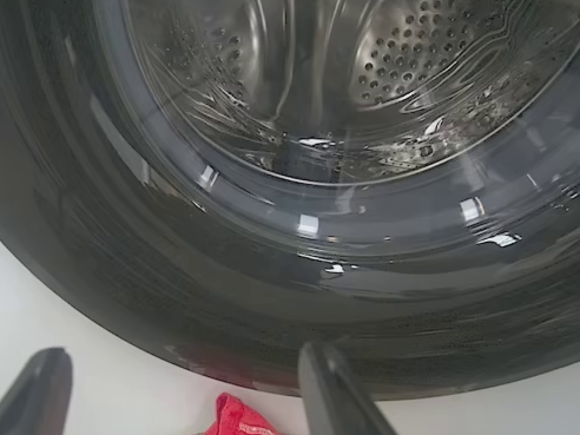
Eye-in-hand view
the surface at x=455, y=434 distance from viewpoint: 49 centimetres
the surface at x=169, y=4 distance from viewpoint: 34 centimetres
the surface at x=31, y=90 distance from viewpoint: 30 centimetres
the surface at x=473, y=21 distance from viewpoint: 36 centimetres
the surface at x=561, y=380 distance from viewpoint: 46 centimetres
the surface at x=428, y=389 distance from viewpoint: 40 centimetres
